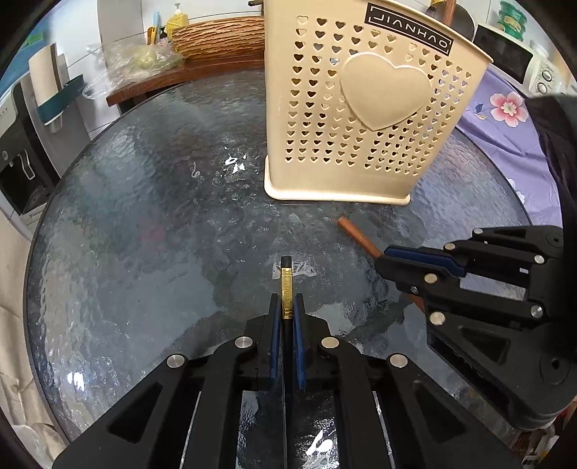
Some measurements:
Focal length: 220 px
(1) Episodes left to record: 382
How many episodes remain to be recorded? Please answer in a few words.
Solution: 382 episodes
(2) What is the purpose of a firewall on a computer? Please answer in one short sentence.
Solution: A firewall monitors network traffic and blocks unauthorised connections.
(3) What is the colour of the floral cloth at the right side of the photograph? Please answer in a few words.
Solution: Light purple
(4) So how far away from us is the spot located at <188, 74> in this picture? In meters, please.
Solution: 0.432 m
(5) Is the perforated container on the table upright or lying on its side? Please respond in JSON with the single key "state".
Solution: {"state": "upright"}
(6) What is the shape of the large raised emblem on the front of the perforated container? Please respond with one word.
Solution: Heart
